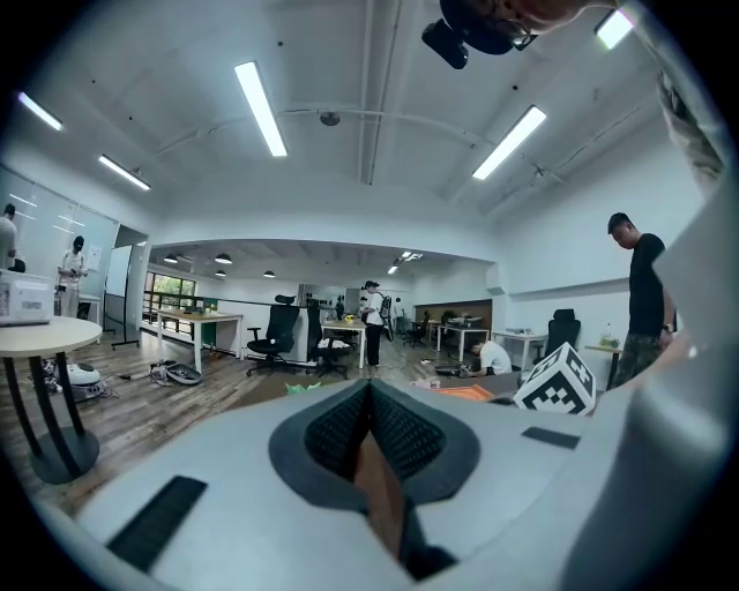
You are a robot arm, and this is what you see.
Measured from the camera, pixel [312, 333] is 2.42m away.
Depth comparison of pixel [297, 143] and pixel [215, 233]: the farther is pixel [215, 233].
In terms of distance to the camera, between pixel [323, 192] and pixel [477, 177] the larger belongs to pixel [323, 192].
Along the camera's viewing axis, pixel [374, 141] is 2.03m out.
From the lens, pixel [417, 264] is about 5.40m away.
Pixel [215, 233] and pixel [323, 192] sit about 2.38m from each other.
